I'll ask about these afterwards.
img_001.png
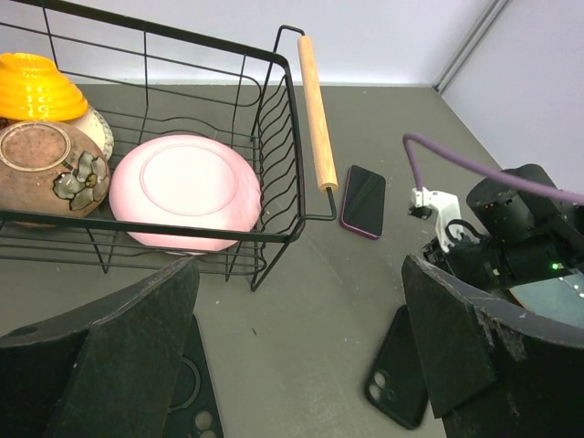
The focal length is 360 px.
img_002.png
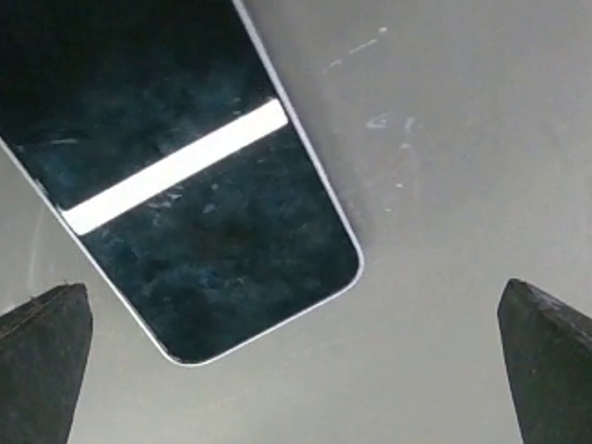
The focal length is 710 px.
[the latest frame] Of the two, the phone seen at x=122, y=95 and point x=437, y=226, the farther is point x=437, y=226.
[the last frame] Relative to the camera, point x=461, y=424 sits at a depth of 286 mm.
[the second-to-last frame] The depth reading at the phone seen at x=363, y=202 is 598 mm.
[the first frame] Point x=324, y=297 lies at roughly 480 mm from the camera.
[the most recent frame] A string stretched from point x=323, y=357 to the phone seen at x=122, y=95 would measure 119 mm.
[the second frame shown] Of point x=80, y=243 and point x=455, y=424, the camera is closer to point x=80, y=243.
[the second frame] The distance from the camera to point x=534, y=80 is 220 mm.
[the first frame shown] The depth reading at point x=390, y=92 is 853 mm.
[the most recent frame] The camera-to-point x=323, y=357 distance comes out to 251 mm.
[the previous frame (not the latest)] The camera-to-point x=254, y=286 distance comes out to 449 mm.
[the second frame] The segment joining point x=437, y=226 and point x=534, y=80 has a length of 55 mm.
